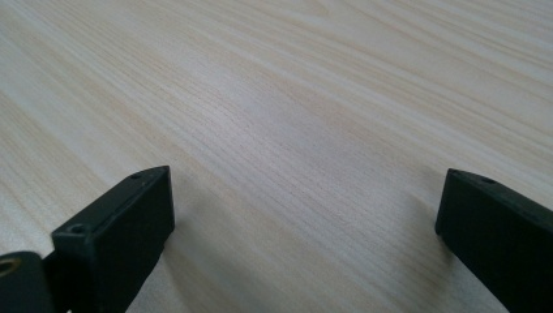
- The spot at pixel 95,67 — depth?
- The spot at pixel 95,67 sits about 13.4 centimetres away.
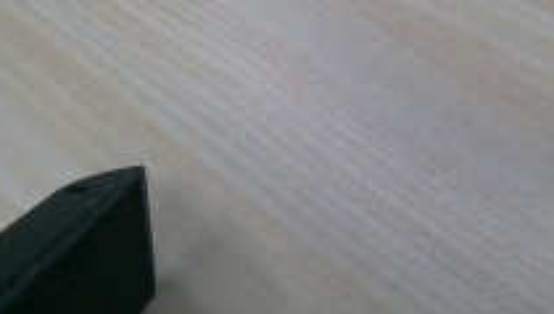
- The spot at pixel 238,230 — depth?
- The spot at pixel 238,230 sits about 10.7 centimetres away.
